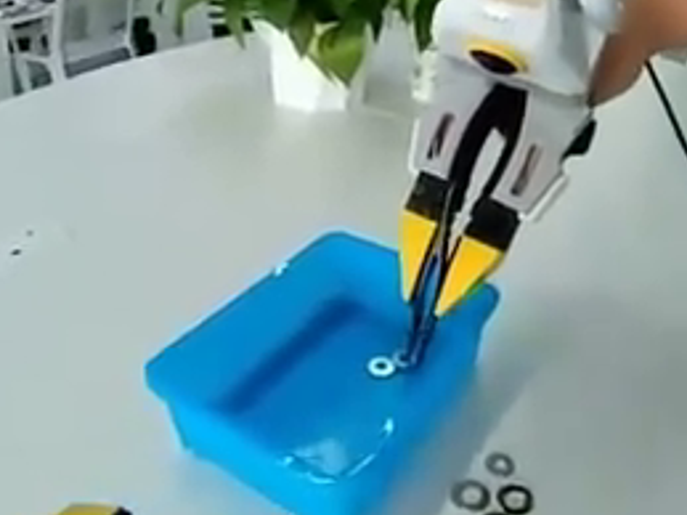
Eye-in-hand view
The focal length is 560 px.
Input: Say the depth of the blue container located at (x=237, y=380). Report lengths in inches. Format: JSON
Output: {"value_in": 12.3}
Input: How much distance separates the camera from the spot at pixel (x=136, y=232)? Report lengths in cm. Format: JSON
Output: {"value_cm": 47.6}
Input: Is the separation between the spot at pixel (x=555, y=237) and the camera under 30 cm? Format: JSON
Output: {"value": false}
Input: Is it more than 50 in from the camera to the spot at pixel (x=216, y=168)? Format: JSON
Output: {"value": false}
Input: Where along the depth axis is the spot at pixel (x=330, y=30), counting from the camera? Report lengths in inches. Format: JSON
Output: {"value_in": 24.9}
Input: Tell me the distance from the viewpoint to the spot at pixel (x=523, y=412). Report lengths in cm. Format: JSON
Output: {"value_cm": 30.0}
